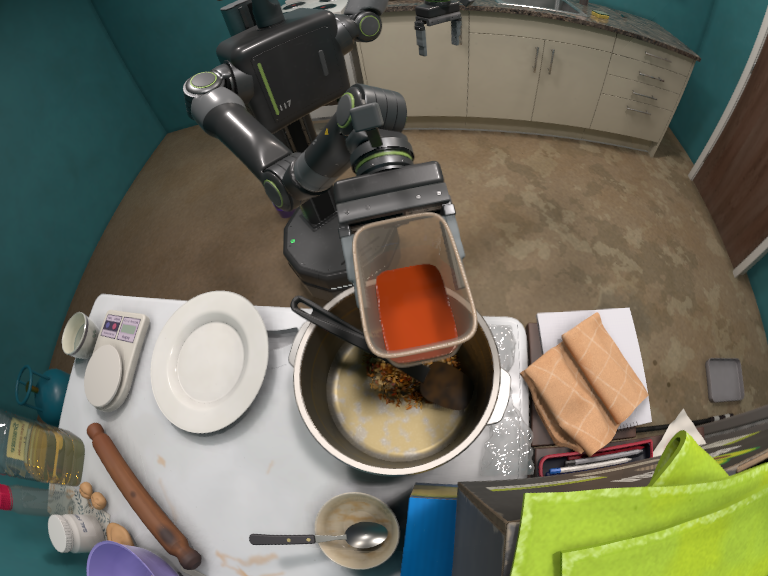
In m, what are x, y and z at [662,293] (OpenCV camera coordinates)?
(1.462, 0.029, 1.333)

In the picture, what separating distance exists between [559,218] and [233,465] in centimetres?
180.4

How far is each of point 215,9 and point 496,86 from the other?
2.122m

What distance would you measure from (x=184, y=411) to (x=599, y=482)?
59.2 cm

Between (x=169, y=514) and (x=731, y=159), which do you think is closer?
(x=169, y=514)

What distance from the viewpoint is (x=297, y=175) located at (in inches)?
19.48

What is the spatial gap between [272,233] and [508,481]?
1.795 meters

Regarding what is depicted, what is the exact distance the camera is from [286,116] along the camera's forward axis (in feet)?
2.513

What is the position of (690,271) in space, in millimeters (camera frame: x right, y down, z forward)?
(1767, -95, 1358)

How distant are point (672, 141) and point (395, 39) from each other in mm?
2405

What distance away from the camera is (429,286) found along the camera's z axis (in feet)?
1.206

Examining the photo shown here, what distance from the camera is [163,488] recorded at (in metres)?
0.436

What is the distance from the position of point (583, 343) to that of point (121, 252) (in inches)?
109.00

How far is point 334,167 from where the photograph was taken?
0.434 m

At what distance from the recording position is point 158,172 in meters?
2.391

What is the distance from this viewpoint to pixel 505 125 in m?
1.968

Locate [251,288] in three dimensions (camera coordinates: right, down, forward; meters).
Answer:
(-0.688, 0.003, 1.647)

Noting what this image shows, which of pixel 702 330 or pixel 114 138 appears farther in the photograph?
pixel 114 138

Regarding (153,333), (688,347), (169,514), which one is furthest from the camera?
(688,347)

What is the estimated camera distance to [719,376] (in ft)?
3.478

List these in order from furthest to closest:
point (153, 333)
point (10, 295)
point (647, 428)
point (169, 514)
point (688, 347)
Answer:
point (10, 295) > point (688, 347) > point (647, 428) > point (153, 333) > point (169, 514)

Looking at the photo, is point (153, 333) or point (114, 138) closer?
point (153, 333)

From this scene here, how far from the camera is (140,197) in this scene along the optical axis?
2.261 meters
